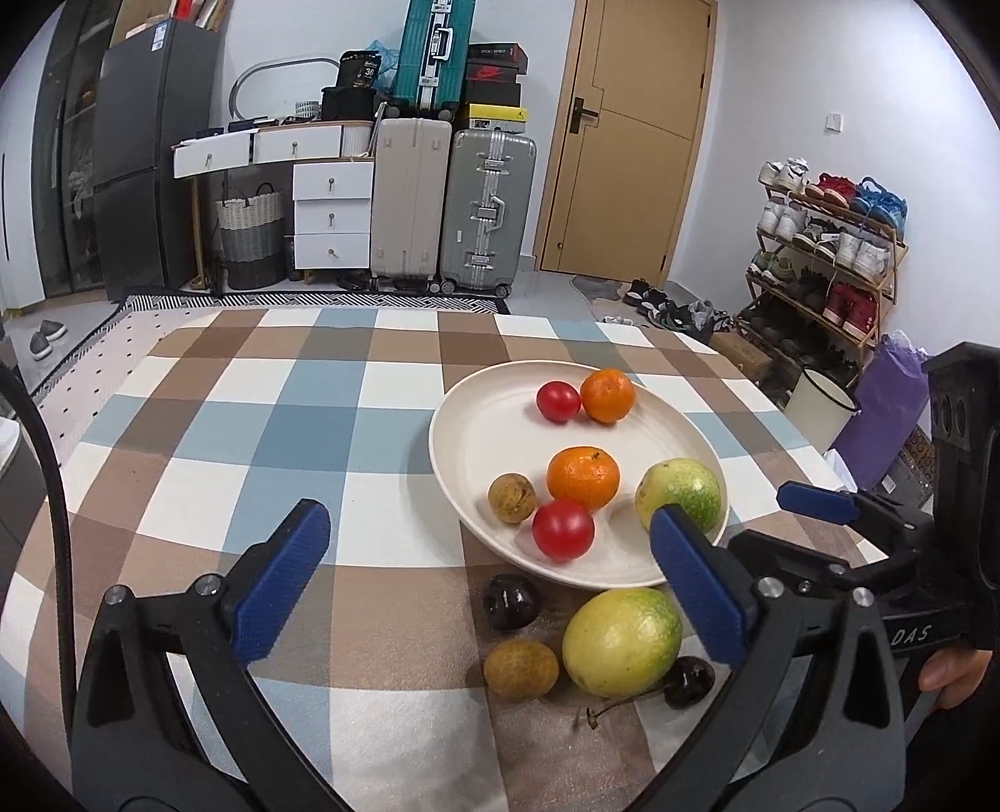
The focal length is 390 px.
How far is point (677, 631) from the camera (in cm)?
13.6
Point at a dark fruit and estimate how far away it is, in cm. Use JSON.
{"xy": [512, 601], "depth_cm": 17.3}
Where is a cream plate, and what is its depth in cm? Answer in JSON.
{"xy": [487, 426], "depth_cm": 31.0}
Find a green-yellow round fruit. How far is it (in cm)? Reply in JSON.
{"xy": [623, 638], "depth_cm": 13.4}
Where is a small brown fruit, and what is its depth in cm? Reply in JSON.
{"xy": [512, 497], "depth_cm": 22.5}
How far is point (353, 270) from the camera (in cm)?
198.9
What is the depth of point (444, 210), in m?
1.888
